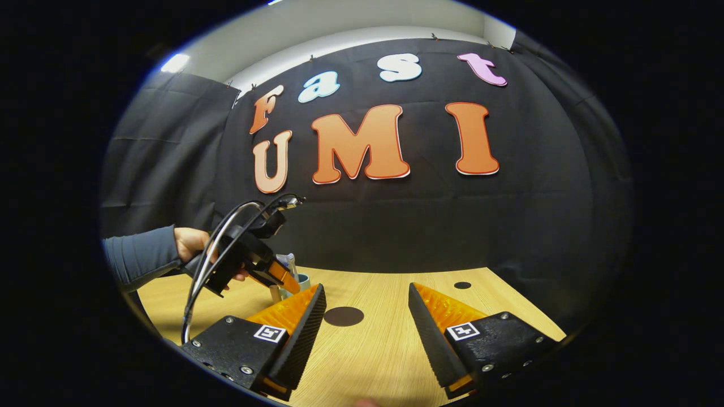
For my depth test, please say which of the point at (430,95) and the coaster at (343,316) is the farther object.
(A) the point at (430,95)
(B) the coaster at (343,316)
A

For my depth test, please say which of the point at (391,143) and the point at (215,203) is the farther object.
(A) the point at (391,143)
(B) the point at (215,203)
B

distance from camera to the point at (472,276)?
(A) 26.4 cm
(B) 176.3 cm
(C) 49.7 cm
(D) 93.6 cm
C

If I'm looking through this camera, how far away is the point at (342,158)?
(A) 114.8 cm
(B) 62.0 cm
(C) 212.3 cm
B

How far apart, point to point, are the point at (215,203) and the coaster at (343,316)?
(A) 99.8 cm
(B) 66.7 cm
A

